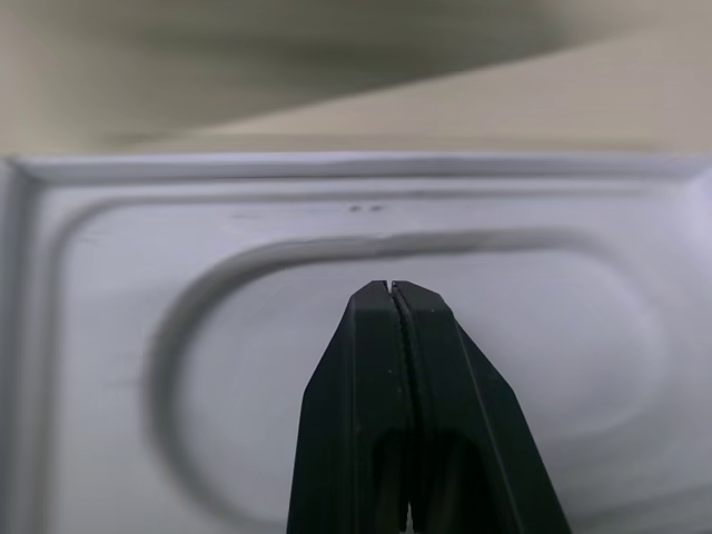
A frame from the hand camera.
Of the two, pixel <131, 350> and pixel <668, 315>, the one nearest the camera is pixel <131, 350>.
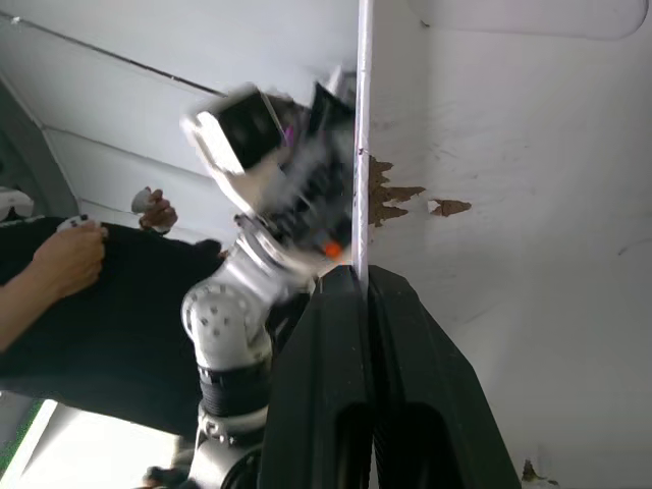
Of the two, pixel <316, 317> and pixel <385, 240>, the one nearest the camera is pixel <316, 317>.
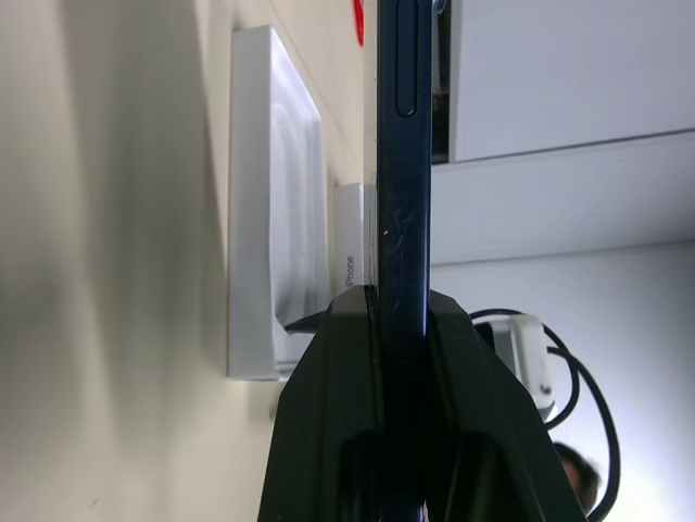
Of the two, pixel <16, 198> and pixel <518, 336>, the one nearest the camera is pixel <16, 198>.
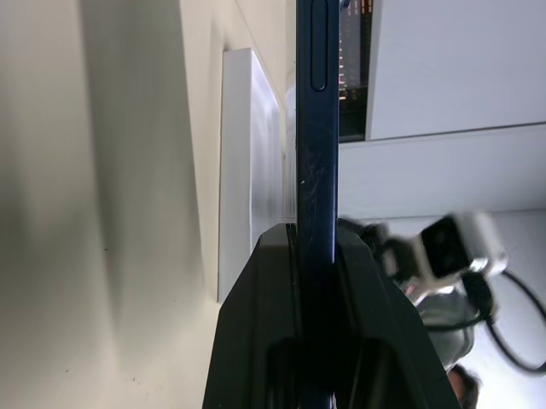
Of the two, pixel <384, 261> and pixel <332, 43>, the one nearest the camera is pixel <332, 43>.
